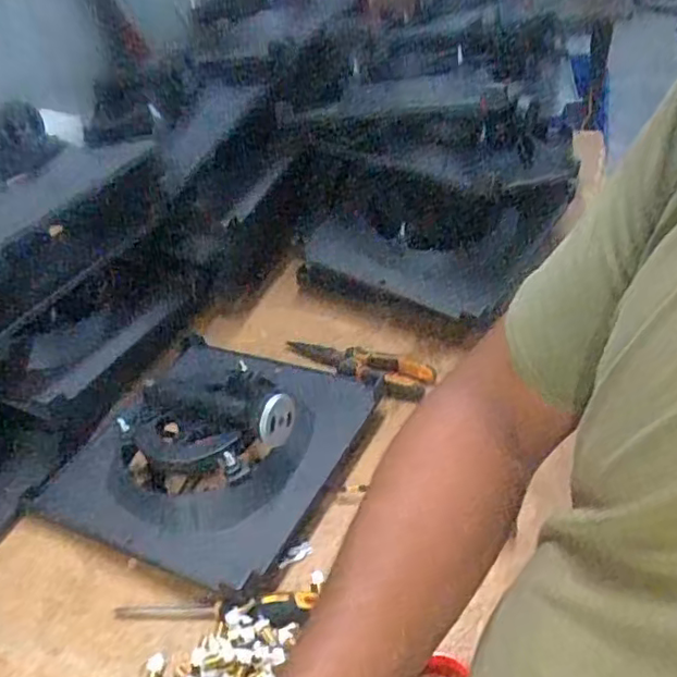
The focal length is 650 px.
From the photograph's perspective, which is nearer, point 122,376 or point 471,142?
point 122,376

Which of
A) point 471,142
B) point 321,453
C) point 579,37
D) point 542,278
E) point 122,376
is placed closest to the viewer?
point 542,278

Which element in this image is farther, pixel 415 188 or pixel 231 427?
pixel 415 188

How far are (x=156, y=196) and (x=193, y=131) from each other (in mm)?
169

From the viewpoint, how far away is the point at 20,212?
743 mm

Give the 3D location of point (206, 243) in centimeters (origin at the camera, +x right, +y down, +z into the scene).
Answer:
(-17.9, -12.8, 89.9)

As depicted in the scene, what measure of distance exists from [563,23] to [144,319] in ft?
2.485

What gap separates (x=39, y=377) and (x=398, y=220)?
0.491 metres

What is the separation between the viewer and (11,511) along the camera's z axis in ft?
2.336

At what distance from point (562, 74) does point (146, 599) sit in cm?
92.7

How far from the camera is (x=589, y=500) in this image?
277 millimetres

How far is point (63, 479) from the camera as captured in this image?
0.730 meters

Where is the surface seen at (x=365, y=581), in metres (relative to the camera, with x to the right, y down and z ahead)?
(0.014, 0.123, 0.327)

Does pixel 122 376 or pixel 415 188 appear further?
pixel 415 188

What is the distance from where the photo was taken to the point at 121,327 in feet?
2.713

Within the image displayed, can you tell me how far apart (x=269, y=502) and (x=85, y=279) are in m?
0.330

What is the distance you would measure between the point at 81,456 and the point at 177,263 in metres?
0.280

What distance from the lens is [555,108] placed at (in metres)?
1.000

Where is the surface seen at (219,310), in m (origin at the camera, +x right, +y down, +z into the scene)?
(-0.169, -0.039, 0.942)

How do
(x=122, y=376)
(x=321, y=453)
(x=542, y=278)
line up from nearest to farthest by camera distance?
(x=542, y=278), (x=321, y=453), (x=122, y=376)

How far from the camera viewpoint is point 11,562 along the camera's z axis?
66.2 centimetres

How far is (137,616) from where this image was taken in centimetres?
60.9

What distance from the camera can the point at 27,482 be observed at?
72.0 cm
